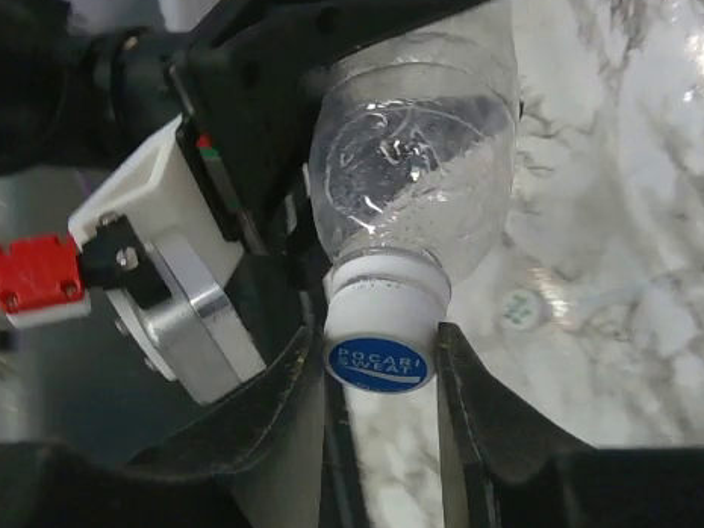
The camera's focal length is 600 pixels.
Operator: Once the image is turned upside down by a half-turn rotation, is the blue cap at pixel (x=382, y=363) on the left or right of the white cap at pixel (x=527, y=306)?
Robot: right
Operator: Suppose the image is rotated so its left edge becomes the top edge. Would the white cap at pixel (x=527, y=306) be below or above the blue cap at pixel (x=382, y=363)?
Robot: below
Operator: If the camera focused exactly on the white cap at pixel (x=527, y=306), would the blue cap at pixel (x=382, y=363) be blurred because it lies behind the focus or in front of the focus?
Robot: in front of the focus
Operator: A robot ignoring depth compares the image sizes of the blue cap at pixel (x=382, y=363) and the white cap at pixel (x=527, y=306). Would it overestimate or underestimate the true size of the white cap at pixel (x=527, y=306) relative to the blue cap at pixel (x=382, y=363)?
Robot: underestimate
